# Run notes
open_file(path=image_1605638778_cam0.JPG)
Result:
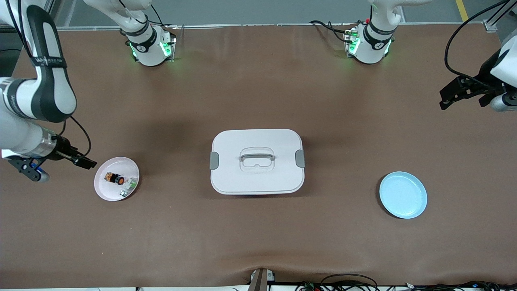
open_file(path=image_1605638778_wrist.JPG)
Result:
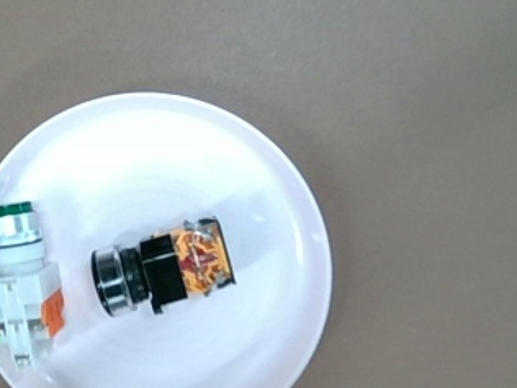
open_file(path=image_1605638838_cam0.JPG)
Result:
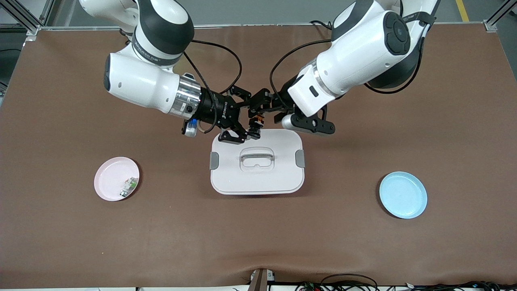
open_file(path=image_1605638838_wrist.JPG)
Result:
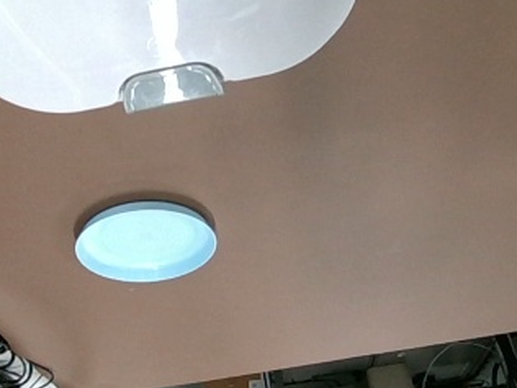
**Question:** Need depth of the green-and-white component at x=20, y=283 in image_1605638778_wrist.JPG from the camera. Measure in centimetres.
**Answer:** It's 29.5 cm away.

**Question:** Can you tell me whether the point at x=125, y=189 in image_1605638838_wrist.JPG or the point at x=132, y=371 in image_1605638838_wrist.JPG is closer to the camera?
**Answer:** I'd say the point at x=125, y=189 in image_1605638838_wrist.JPG.

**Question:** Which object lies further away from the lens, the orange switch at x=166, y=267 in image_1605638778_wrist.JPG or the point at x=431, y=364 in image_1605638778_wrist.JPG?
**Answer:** I'd go with the point at x=431, y=364 in image_1605638778_wrist.JPG.

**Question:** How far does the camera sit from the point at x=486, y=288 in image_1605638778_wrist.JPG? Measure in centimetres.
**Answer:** Around 34.9 cm.

